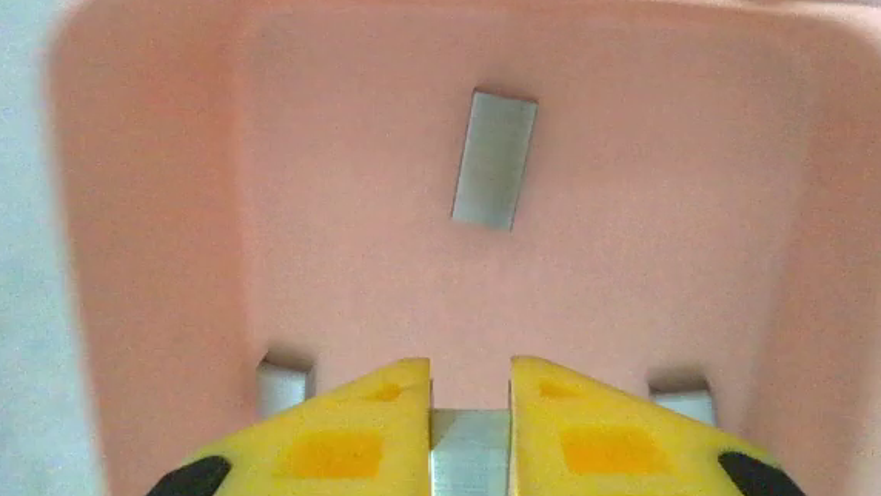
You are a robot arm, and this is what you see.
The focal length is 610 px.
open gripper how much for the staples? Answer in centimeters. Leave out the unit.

1.2

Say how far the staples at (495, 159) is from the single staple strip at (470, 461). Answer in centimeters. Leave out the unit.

5.5

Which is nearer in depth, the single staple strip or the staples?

single staple strip

